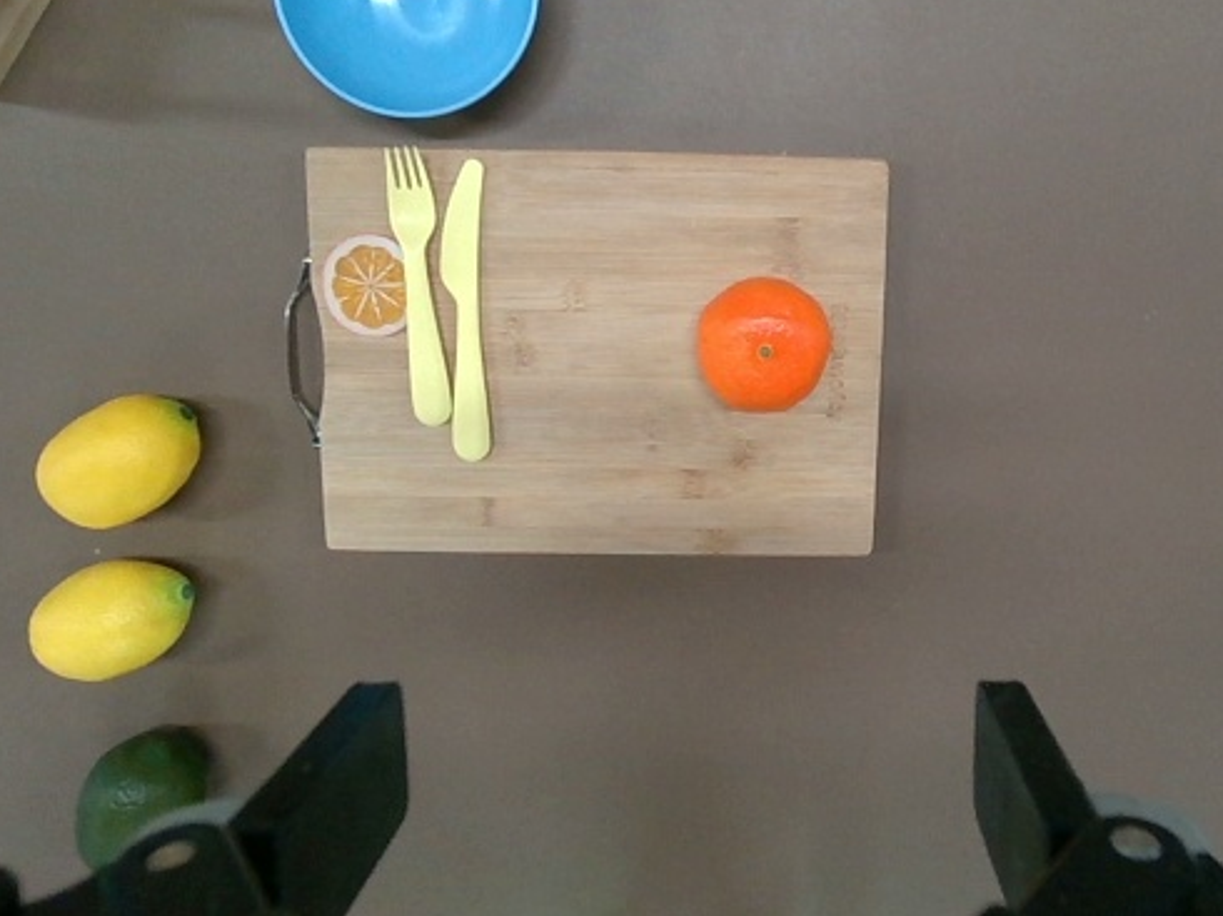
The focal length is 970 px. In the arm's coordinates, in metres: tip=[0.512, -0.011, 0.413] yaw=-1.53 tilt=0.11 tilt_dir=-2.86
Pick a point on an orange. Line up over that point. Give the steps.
Orange: at (767, 343)
Spot straight below the gripper: (717, 327)
Offset right in the picture ≈ 0.026 m
Offset up in the picture ≈ -0.007 m
Picture right, in the arm's axes = (cos(yaw), sin(yaw)) = (cos(-1.53), sin(-1.53)) = (0.041, -0.999)
Picture up, in the arm's axes = (-sin(yaw), cos(yaw)) = (0.999, 0.041)
Move = offset right × picture right + offset up × picture up = 0.026 × (0.041, -0.999) + (-0.007) × (0.999, 0.041) = (-0.006, -0.026) m
New position = tip + move = (0.512, -0.011) + (-0.006, -0.026) = (0.506, -0.037) m
Length of the move = √((-0.006)² + (-0.026)²) = 0.027 m
Lined up before the move (within 0.02 m)? 0.027 ≥ 0.02, so no
